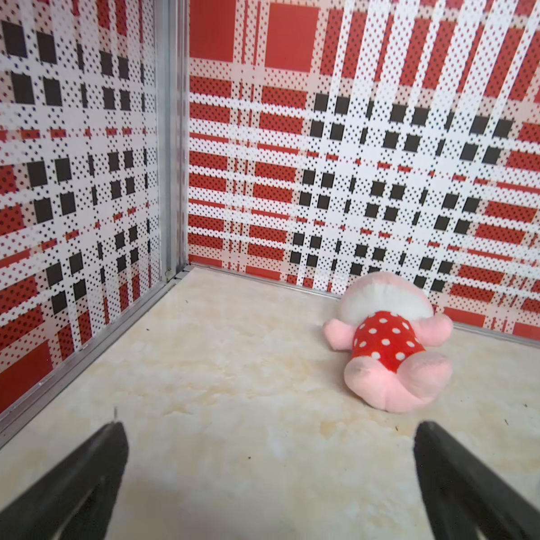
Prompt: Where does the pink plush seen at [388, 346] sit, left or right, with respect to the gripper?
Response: Right

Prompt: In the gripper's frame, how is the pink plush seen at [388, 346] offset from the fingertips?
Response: Right by 12.2 centimetres; down by 11.5 centimetres; forward by 17.7 centimetres

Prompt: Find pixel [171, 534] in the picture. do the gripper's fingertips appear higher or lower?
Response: Higher

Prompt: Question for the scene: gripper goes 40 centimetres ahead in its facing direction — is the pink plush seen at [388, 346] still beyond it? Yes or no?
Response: No

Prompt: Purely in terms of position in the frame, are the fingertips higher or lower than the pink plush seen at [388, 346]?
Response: Lower

